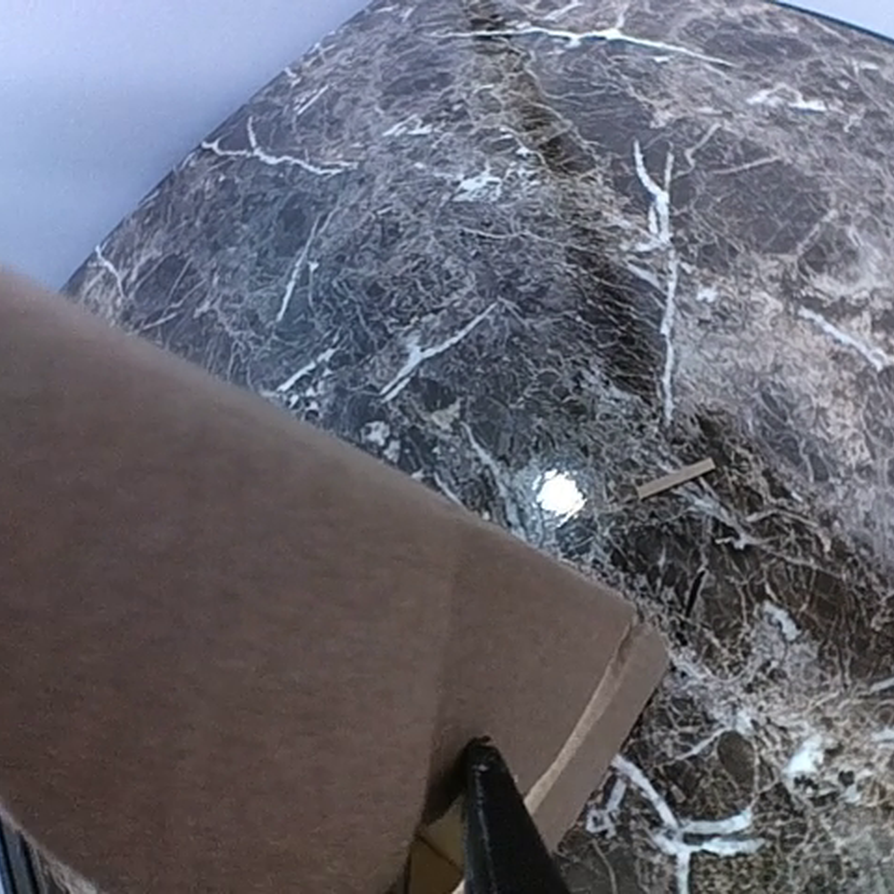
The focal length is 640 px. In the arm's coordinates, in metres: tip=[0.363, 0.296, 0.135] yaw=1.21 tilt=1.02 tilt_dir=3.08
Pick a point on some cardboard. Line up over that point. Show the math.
Cardboard: at (196, 615)
Where the gripper would land: (441, 772)
Gap right in the image ≈ -0.002 m
Gap up in the image ≈ 0.014 m
Image right, in the arm's axes = (cos(yaw), sin(yaw)) = (cos(1.21), sin(1.21)) = (0.353, 0.936)
Image up, in the arm's axes = (-sin(yaw), cos(yaw)) = (-0.936, 0.353)
Move = gap right × image right + gap up × image up = -0.002 × (0.353, 0.936) + 0.014 × (-0.936, 0.353) = (-0.014, 0.003) m
Target = tip + move = (0.363, 0.296) + (-0.014, 0.003) = (0.349, 0.299) m
Distance to move = √((-0.014)² + 0.003²) = 0.014 m
Lined up to begin with (within 0.02 m)? 0.014 < 0.02, so yes
